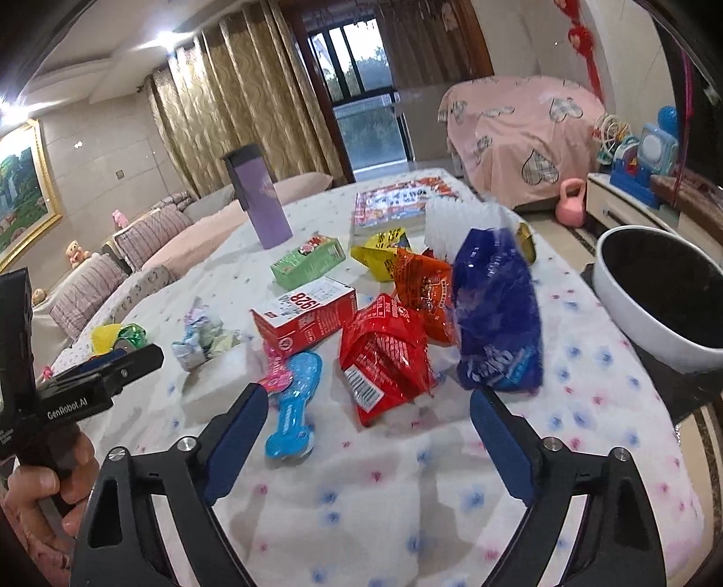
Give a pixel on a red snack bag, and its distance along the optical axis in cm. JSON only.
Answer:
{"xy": [384, 357], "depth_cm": 16.9}

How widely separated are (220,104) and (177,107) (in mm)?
546

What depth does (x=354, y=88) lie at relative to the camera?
2.774m

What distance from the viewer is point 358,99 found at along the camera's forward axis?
2.869m

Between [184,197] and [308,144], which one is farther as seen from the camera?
[184,197]

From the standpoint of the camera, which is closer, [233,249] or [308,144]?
[233,249]

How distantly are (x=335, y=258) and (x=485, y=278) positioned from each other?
10.40 inches

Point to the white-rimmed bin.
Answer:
(664,294)

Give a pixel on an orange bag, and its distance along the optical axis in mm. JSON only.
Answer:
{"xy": [425, 289], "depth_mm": 216}

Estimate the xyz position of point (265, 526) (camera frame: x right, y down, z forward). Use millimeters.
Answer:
(-61, 132, 122)

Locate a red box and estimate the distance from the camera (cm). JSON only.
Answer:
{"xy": [307, 316], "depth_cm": 22.5}

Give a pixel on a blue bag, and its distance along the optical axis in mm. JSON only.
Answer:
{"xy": [497, 316], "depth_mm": 123}

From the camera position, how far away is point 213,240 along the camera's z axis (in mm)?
1425

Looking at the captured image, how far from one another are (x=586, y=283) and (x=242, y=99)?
2.601 meters

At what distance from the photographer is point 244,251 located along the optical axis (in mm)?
502

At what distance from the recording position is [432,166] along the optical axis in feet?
9.482

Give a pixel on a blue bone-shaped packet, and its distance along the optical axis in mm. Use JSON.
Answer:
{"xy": [294, 407], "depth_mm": 182}

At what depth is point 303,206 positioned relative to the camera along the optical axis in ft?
2.068

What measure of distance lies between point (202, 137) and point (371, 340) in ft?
9.160

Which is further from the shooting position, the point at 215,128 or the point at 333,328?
the point at 215,128

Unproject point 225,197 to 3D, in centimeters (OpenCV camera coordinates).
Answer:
(-123.1, -97.5, 204.6)

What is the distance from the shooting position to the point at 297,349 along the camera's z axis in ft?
0.737

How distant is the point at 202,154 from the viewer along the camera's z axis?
198.1cm
